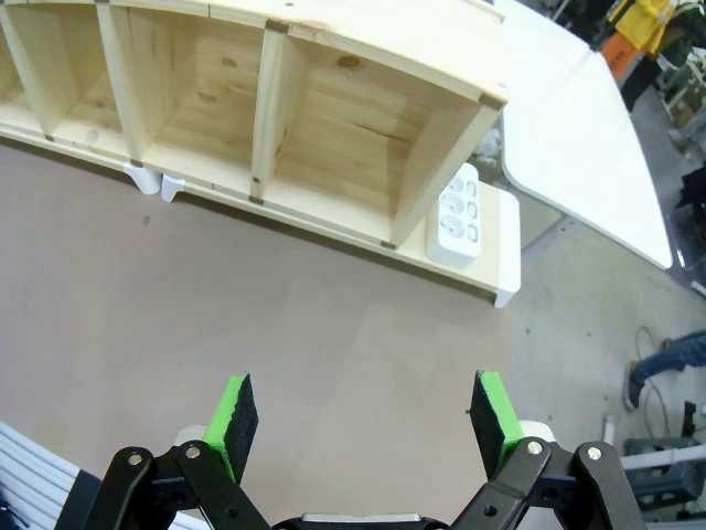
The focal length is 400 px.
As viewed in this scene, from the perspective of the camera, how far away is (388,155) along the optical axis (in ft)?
1.966

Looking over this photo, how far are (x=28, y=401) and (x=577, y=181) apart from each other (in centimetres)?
115.7

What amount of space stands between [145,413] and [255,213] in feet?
1.055

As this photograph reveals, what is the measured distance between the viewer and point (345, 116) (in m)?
0.583

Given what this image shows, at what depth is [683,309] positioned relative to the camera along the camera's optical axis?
2.161 metres

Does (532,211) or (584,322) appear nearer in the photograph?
(584,322)

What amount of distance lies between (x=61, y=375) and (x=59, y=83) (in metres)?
0.422

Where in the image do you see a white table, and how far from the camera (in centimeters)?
[574,133], 95.4 centimeters

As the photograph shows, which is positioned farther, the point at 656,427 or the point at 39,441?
the point at 656,427

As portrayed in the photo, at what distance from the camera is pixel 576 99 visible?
1057 mm

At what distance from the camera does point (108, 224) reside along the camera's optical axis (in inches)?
20.01

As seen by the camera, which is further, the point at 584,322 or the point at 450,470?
the point at 584,322

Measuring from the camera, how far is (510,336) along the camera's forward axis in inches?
23.85

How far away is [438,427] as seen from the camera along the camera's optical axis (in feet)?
1.690

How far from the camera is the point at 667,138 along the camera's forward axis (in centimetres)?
336.6

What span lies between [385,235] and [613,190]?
0.769 meters

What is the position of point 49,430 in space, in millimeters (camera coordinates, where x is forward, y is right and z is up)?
(374, -389, -199)

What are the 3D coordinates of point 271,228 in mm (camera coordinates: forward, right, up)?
(574, -120, 66)
